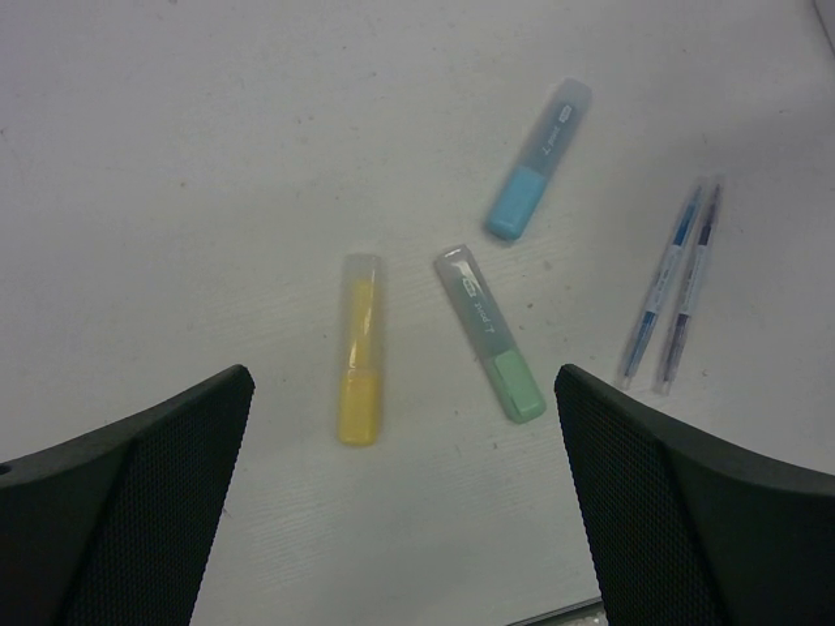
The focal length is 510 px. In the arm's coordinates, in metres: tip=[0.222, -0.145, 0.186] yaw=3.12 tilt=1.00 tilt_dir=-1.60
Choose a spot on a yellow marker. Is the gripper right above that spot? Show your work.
Yellow marker: at (360, 394)
Spot straight below the gripper: (404, 398)
Error right in the image ≈ -0.026 m
Error up in the image ≈ 0.002 m
Image right, in the arm's axes = (cos(yaw), sin(yaw)) = (cos(3.12), sin(3.12)) = (-1.000, 0.022)
Image up, in the arm's axes = (-sin(yaw), cos(yaw)) = (-0.022, -1.000)
Move = error right · image right + error up · image up = -0.026 · (-1.000, 0.022) + 0.002 · (-0.022, -1.000) = (0.026, -0.003) m
Goal = tip + move = (0.222, -0.145) + (0.026, -0.003) = (0.248, -0.148) m
Length of the move = √(0.026² + (-0.003)²) = 0.026 m
Lined up (within 0.02 m)? 0.026 ≥ 0.02, so no
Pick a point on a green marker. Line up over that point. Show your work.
Green marker: at (509, 372)
Spot straight below the gripper: (404, 398)
Error right in the image ≈ 0.064 m
Error up in the image ≈ 0.016 m
Image right, in the arm's axes = (cos(yaw), sin(yaw)) = (cos(3.12), sin(3.12)) = (-1.000, 0.022)
Image up, in the arm's axes = (-sin(yaw), cos(yaw)) = (-0.022, -1.000)
Move = error right · image right + error up · image up = 0.064 · (-1.000, 0.022) + 0.016 · (-0.022, -1.000) = (-0.064, -0.015) m
Goal = tip + move = (0.222, -0.145) + (-0.064, -0.015) = (0.158, -0.160) m
Length of the move = √((-0.064)² + (-0.015)²) = 0.066 m
Lined up already (within 0.02 m)? 0.066 ≥ 0.02, so no
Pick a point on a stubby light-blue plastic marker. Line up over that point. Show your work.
Stubby light-blue plastic marker: at (517, 201)
Spot straight below the gripper: (404, 398)
Error right in the image ≈ 0.070 m
Error up in the image ≈ 0.123 m
Image right, in the arm's axes = (cos(yaw), sin(yaw)) = (cos(3.12), sin(3.12)) = (-1.000, 0.022)
Image up, in the arm's axes = (-sin(yaw), cos(yaw)) = (-0.022, -1.000)
Move = error right · image right + error up · image up = 0.070 · (-1.000, 0.022) + 0.123 · (-0.022, -1.000) = (-0.073, -0.121) m
Goal = tip + move = (0.222, -0.145) + (-0.073, -0.121) = (0.149, -0.266) m
Length of the move = √((-0.073)² + (-0.121)²) = 0.141 m
Lined up already (within 0.02 m)? 0.141 ≥ 0.02, so no
